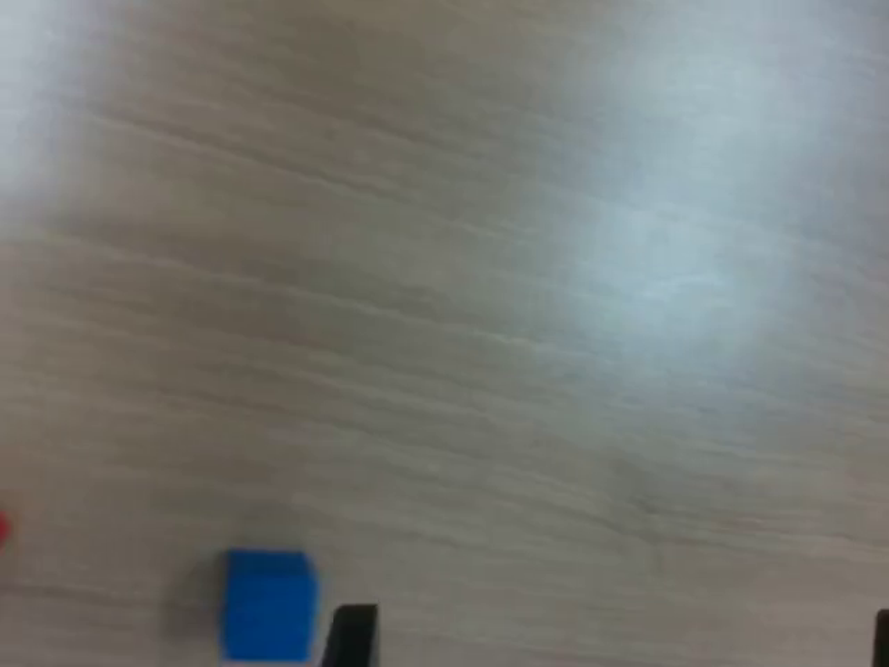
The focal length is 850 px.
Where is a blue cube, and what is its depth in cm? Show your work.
Location: (270, 612)
Endpoints: (225, 604), (315, 609)
Size in the image = √((315 - 225)² + (609 - 604)²) = 90 px
Actual size ≈ 2.6 cm
Distance = focal length × actual size / size in the image = 850 × 2.6 / 90 = 24.6 cm
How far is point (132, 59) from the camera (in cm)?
25.5
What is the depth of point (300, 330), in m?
0.27
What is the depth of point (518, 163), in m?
0.29
